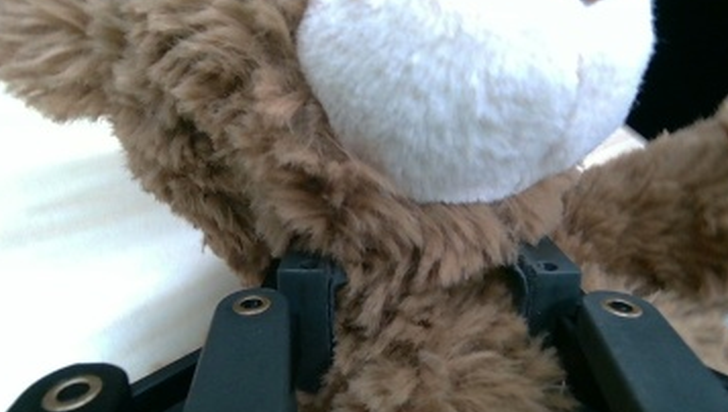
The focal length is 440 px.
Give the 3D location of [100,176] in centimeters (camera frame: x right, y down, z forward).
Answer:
(-12.4, -1.4, 21.1)

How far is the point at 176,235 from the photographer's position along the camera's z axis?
200mm

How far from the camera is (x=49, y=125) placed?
0.23 m

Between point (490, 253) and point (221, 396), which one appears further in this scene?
point (490, 253)

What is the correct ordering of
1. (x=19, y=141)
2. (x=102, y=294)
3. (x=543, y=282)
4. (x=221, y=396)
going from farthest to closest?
(x=19, y=141) → (x=102, y=294) → (x=543, y=282) → (x=221, y=396)

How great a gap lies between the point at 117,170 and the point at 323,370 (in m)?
0.18

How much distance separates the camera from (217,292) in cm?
18.6

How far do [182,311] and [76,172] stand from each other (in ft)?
0.30

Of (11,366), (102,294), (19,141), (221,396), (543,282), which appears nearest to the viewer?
(221,396)

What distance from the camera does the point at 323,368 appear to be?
80 mm

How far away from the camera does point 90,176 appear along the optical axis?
209mm

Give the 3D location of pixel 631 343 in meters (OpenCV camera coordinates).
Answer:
(0.039, 0.020, 0.063)

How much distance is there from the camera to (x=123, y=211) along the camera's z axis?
0.20 m

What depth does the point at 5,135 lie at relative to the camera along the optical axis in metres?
0.21

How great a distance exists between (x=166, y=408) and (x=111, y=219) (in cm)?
15.5

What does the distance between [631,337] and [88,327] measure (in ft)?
0.57

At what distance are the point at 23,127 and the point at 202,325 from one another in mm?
141

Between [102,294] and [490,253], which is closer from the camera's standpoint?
[490,253]

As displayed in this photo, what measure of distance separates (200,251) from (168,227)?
0.065 feet

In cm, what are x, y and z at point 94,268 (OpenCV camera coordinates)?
(-10.9, 2.5, 17.9)

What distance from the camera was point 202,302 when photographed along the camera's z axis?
0.596 feet

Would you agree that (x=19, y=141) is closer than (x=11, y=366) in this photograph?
No

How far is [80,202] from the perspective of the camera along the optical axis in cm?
19.8
